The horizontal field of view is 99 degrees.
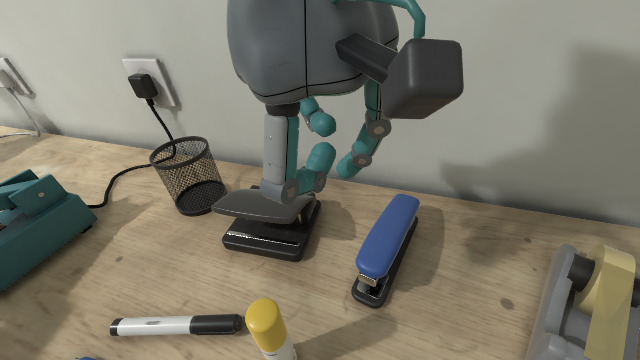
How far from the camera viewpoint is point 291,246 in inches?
13.52

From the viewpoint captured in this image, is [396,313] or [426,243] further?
[426,243]

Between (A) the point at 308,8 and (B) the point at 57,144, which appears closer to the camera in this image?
(A) the point at 308,8

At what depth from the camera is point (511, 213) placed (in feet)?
1.22

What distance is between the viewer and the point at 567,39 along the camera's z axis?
26.6cm

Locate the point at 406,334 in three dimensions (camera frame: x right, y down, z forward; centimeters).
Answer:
(8.4, 15.1, 26.6)

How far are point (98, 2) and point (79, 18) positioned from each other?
0.07 meters

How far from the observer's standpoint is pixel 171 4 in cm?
39.4

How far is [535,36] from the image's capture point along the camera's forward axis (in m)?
0.27

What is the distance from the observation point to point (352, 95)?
0.38m

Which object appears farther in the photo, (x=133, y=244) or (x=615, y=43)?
(x=133, y=244)

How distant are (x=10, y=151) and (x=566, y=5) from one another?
108.2cm

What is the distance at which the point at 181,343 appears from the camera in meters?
0.28

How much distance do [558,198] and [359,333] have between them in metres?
0.32

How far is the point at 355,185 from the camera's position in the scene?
1.477 ft

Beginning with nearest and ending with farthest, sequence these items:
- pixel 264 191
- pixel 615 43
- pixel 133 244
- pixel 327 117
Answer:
pixel 264 191
pixel 327 117
pixel 615 43
pixel 133 244

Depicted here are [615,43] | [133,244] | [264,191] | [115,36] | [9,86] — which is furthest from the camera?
[9,86]

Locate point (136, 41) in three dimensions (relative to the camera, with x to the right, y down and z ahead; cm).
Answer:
(-30.8, -23.2, 45.8)

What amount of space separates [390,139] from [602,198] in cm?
27.2

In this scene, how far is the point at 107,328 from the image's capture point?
298mm

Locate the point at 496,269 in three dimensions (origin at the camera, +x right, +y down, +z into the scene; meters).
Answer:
(0.201, 0.102, 0.311)

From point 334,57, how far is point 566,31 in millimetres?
284

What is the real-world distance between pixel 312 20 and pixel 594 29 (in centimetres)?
30.4
